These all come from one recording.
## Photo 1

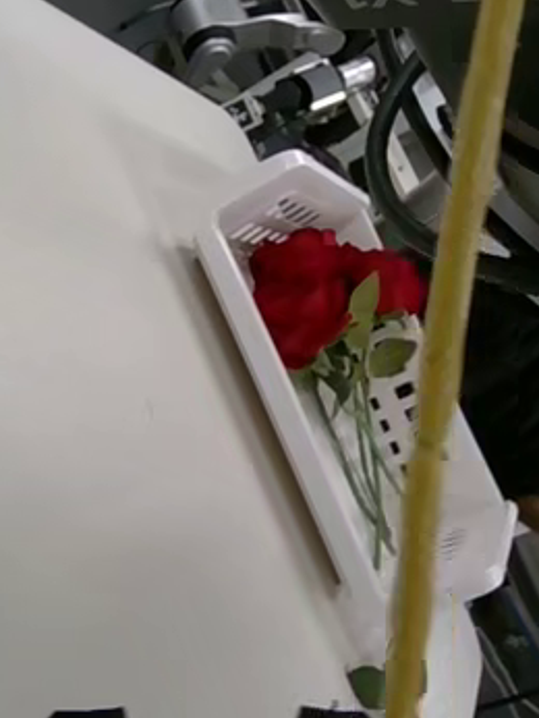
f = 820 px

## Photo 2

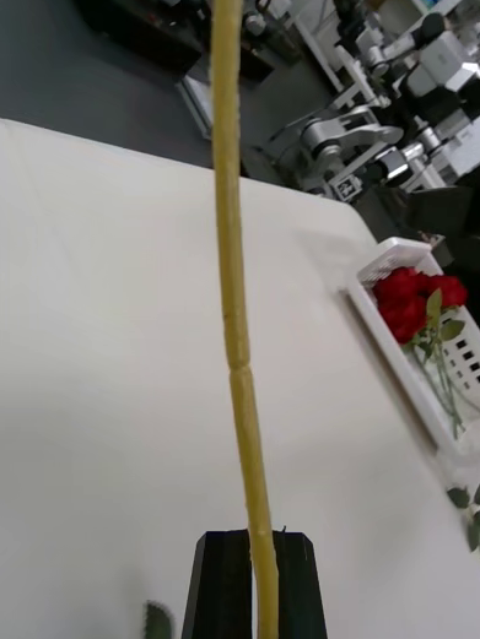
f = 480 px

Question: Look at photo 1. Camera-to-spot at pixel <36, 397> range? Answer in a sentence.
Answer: The camera is separated from the spot at pixel <36, 397> by 40.1 cm.

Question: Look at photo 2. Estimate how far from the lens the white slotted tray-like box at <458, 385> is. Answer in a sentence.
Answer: The depth of the white slotted tray-like box at <458, 385> is 93.9 cm.

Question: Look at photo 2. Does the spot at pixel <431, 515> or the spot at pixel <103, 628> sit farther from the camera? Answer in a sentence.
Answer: When the spot at pixel <431, 515> and the spot at pixel <103, 628> are compared by camera distance, the farther is the spot at pixel <431, 515>.

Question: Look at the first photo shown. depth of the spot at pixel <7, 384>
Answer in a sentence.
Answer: Along the camera's viewing axis, the spot at pixel <7, 384> is 38.5 cm out.

